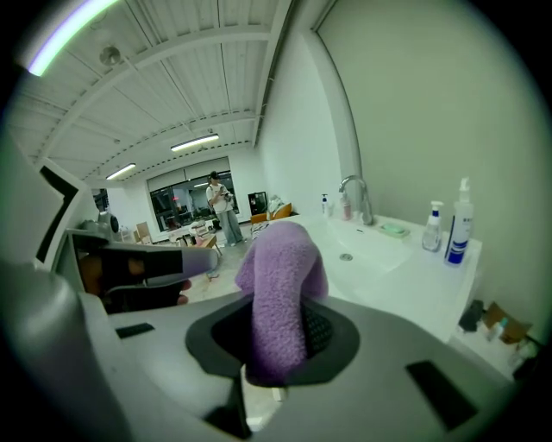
the spot at x=376, y=233 camera distance = 1.6 feet
nearer item, the spot at x=166, y=278 vs the spot at x=304, y=183 = the spot at x=166, y=278
the spot at x=279, y=125 camera distance = 5.4 feet
the spot at x=176, y=273 z-depth = 0.3 feet
